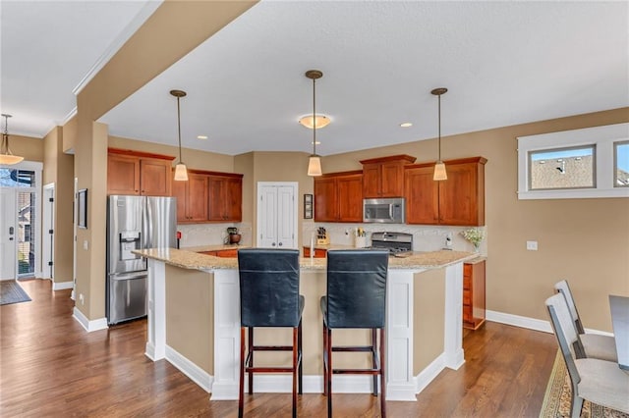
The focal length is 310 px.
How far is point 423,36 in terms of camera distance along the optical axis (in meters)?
2.19

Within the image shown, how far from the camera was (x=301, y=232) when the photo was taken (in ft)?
20.3

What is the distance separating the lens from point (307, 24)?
2029 mm

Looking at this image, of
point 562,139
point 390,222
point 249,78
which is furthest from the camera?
point 390,222

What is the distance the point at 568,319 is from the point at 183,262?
3.00 meters

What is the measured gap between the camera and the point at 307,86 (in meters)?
3.00

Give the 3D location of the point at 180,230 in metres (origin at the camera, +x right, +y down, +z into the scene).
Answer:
(-2.48, 0.39, 5.77)

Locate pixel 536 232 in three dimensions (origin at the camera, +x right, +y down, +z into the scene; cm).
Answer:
(296, 31, 417)

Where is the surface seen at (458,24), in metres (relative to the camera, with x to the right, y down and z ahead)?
(0.94, -1.21, 2.04)

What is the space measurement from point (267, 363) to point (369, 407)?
34.3 inches

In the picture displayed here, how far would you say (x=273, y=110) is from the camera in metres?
3.68

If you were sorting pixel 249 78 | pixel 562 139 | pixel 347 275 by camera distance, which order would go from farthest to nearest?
1. pixel 562 139
2. pixel 249 78
3. pixel 347 275

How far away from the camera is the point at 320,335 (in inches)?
104

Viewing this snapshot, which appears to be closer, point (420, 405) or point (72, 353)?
point (420, 405)

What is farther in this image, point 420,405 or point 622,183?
point 622,183

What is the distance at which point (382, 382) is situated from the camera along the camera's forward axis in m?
2.18

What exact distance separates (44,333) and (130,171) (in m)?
2.30

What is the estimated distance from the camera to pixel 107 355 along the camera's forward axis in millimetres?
3281

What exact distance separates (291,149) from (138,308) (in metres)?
3.59

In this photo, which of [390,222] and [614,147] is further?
[390,222]

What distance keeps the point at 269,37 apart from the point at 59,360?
3.69 meters

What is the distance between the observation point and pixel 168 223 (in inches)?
186

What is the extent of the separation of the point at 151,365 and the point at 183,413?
3.17ft
